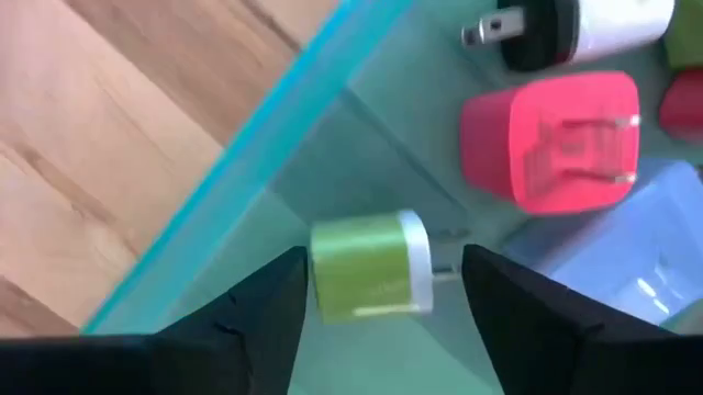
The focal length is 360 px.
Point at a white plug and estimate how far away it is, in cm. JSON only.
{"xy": [577, 26], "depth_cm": 9.2}
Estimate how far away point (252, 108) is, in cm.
12.3
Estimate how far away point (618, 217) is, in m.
0.108
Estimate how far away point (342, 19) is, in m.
0.118
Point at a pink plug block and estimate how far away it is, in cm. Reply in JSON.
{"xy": [554, 138], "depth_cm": 8.9}
